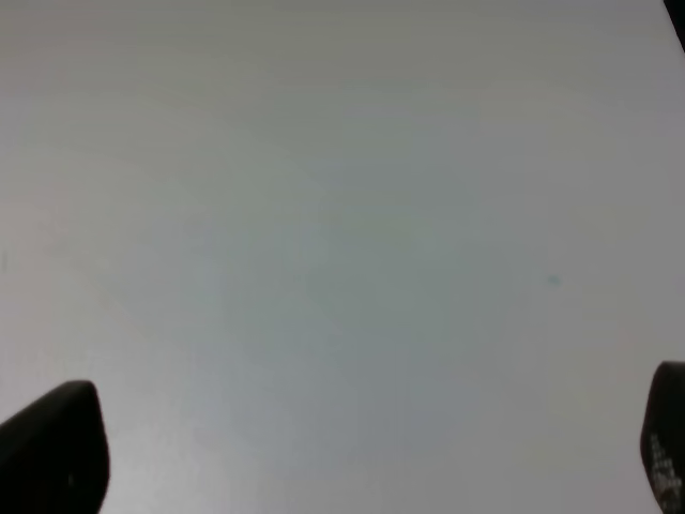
Question: Answer this for the image: the spot at pixel x=206, y=137 closer to the camera than the spot at pixel x=122, y=333? True or false?
Answer: False

Question: what depth is the spot at pixel x=517, y=84 at
I need it in cm.
Answer: 49.2 cm

Question: I want the depth gap: how far behind the spot at pixel x=348, y=251 is the spot at pixel x=136, y=110? I need it in cm.
Answer: 7.1 cm

Question: Estimate the distance from the camera to the spot at pixel x=375, y=53. I need it in cm.
Answer: 51.5 cm

